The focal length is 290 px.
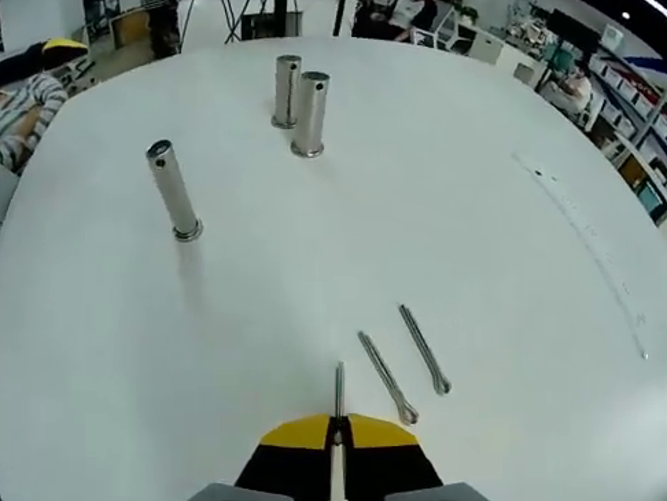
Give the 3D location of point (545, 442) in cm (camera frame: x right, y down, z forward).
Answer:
(13.6, 11.3, 11.4)

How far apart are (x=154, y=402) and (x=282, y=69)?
0.240 meters

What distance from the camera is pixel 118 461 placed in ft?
0.266

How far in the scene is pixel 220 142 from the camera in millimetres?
218

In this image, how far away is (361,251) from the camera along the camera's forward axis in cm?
17.2

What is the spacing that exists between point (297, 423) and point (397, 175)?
7.45 inches

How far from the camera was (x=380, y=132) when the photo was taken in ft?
0.843

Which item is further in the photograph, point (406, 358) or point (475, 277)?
point (475, 277)

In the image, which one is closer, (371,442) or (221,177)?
(371,442)

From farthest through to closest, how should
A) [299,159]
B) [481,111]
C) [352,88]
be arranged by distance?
[481,111] > [352,88] > [299,159]

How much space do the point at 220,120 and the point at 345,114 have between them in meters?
0.120

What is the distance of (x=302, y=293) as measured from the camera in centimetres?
15.0

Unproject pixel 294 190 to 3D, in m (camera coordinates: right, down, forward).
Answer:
(-0.026, -0.041, 0.194)

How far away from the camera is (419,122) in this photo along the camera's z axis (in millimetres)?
286

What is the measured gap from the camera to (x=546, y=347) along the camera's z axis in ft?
0.502

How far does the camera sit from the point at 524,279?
0.183 m

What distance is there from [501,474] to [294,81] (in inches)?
11.94

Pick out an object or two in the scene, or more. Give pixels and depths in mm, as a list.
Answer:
- thin silver cotter pin (339, 386): 124 mm
